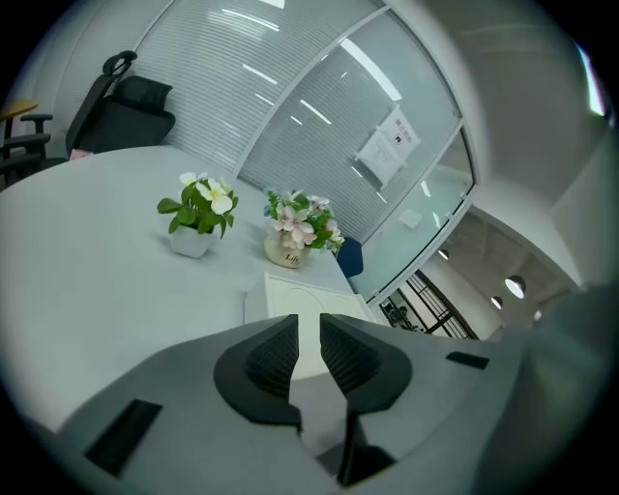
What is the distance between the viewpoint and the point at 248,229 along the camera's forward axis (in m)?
0.413

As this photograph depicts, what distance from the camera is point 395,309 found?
195.5cm

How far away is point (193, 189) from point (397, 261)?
6.876ft

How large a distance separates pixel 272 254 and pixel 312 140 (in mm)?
711

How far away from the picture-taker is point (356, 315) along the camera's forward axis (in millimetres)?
265

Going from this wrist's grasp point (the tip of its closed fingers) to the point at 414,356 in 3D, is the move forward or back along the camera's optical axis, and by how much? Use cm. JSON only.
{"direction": "back", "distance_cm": 6.6}

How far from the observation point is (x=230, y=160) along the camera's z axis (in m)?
0.660

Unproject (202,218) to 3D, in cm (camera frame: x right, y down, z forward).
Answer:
(-14.9, -3.8, 17.9)

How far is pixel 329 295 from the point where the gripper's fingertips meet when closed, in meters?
0.168

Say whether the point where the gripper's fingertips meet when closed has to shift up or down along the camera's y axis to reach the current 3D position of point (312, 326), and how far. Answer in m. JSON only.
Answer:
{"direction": "down", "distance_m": 0.060}

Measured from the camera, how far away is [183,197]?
159mm

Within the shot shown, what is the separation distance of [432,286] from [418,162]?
58.89 inches

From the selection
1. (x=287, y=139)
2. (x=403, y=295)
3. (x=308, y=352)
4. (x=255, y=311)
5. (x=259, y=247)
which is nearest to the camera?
(x=308, y=352)

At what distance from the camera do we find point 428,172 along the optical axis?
0.929 meters

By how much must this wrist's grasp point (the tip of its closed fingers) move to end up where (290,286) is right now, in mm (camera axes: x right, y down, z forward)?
(-36, 13, 117)

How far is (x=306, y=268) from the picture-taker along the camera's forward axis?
1.460 feet

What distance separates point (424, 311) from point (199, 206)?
2.339 metres

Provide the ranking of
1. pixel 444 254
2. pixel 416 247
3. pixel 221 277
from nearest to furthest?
pixel 221 277, pixel 416 247, pixel 444 254

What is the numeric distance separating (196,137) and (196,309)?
0.860m

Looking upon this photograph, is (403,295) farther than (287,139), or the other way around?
(403,295)

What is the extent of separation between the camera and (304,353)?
0.476ft

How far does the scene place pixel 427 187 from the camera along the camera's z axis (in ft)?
5.140

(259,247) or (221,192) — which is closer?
(221,192)

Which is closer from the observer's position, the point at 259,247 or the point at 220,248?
the point at 220,248

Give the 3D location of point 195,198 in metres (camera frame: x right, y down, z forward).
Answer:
(-0.149, -0.062, 0.162)

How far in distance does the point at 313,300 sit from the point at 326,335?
13.5cm

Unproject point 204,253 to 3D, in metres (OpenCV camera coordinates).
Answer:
(-0.202, 0.017, 0.250)
